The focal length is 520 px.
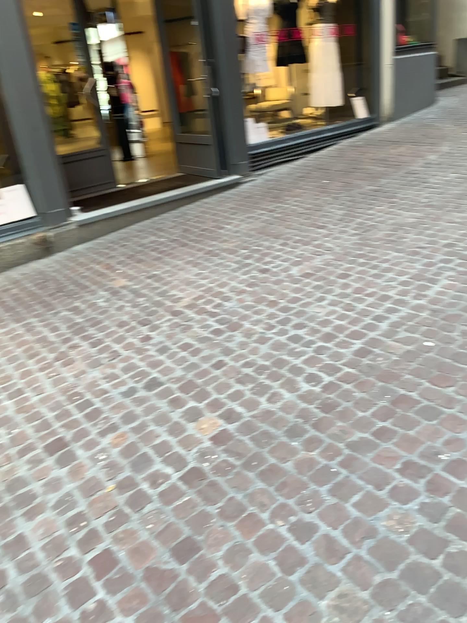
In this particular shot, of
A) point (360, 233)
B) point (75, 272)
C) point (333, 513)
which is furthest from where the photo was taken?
point (75, 272)

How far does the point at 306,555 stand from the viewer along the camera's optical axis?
163 centimetres

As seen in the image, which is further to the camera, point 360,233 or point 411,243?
point 360,233

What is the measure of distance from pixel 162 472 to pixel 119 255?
2.84 meters

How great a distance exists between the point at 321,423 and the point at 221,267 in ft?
6.53

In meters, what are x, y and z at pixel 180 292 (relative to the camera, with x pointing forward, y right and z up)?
(3.68, -0.37, 0.09)

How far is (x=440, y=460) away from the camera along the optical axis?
6.11ft

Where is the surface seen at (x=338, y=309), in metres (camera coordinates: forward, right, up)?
(3.05, 0.62, -0.03)

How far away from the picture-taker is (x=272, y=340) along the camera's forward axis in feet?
9.39

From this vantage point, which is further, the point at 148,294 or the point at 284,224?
the point at 284,224

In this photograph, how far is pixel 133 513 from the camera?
1.91m

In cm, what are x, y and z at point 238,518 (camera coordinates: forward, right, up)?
(181, 2, -75)

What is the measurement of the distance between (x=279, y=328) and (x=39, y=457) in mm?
1420

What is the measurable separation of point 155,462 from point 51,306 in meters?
2.08

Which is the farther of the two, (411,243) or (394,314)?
(411,243)

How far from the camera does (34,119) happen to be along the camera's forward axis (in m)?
4.40

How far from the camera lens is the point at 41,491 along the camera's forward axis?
2.10 metres

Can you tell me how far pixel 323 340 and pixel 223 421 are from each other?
2.50 ft

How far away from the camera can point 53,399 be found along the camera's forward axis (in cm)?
272

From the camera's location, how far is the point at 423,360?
8.00 feet

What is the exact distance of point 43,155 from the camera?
179 inches

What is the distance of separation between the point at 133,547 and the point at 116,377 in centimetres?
116

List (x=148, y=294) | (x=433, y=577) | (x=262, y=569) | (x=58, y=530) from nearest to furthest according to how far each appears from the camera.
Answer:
(x=433, y=577)
(x=262, y=569)
(x=58, y=530)
(x=148, y=294)
